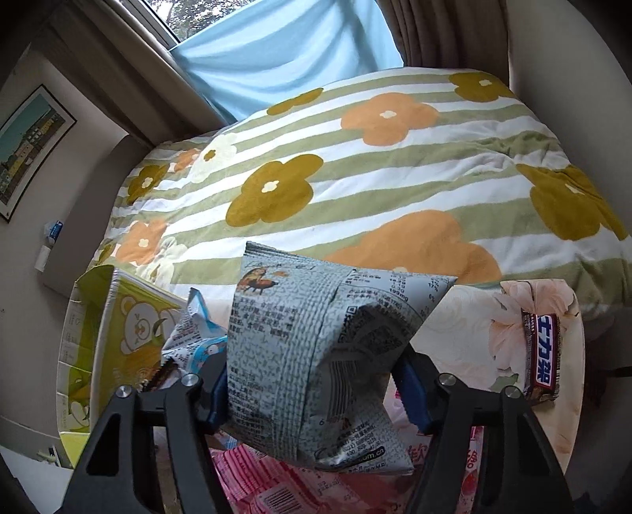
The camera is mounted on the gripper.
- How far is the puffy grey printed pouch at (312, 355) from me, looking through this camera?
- 69 millimetres
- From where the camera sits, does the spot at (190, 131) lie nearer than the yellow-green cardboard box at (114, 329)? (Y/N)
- N
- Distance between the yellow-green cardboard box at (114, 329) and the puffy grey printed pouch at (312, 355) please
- 225 millimetres
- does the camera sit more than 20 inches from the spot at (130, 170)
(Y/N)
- Y
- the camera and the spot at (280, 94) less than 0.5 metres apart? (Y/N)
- N
